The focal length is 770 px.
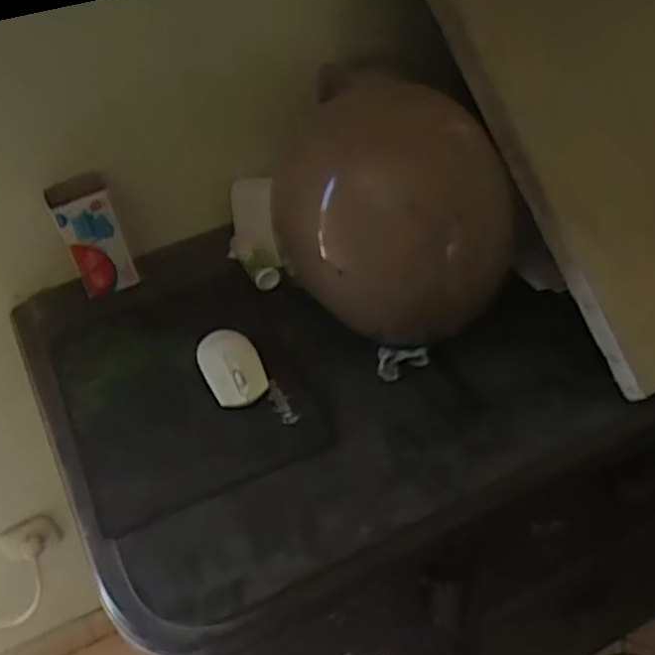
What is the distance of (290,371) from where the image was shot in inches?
31.27

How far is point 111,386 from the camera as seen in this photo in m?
0.808

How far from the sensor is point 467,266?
798 mm

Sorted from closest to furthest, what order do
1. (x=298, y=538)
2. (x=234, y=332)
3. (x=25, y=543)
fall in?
(x=298, y=538)
(x=234, y=332)
(x=25, y=543)

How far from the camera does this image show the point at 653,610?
4.569 feet

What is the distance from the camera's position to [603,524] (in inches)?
40.57

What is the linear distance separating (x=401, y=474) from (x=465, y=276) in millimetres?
228

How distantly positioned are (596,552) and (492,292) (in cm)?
49.6

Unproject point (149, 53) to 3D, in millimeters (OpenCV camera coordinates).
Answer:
(-234, -361, 1019)

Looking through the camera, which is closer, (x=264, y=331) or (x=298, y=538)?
(x=298, y=538)

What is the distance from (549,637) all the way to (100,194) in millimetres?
982

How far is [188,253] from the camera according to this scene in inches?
38.41

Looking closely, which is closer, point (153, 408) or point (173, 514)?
point (173, 514)

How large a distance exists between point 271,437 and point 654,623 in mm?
1001

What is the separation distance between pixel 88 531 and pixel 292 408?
22.4 cm

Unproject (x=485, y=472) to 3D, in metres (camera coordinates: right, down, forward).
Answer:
(0.144, 0.132, 0.698)

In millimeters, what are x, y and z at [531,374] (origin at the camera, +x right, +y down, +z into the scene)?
(215, 50, 810)

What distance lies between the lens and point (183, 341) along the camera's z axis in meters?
0.849

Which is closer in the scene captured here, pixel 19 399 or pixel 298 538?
pixel 298 538

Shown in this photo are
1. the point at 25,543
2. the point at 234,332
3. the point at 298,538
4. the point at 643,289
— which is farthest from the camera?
the point at 25,543

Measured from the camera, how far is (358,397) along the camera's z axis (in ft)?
2.553

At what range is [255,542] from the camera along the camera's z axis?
669mm

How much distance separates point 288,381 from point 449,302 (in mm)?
188
